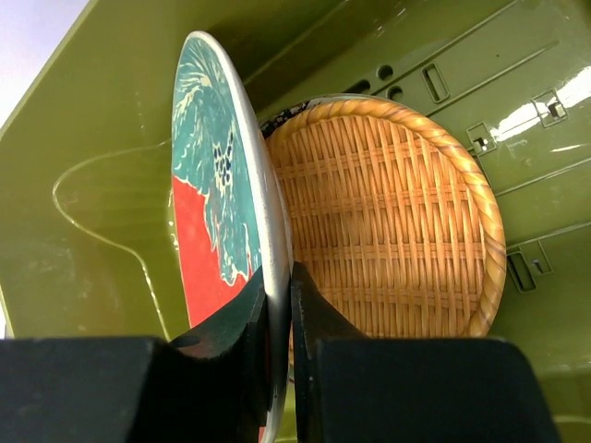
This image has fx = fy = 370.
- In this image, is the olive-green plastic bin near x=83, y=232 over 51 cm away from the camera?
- no
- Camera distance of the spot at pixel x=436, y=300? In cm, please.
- It's 20.4 cm away.
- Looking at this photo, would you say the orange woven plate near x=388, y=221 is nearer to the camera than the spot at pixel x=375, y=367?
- no
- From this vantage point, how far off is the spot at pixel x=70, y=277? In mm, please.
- 276 mm from the camera.
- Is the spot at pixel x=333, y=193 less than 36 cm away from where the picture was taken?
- yes
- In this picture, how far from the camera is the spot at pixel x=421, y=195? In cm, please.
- I'd say 20.3 cm.
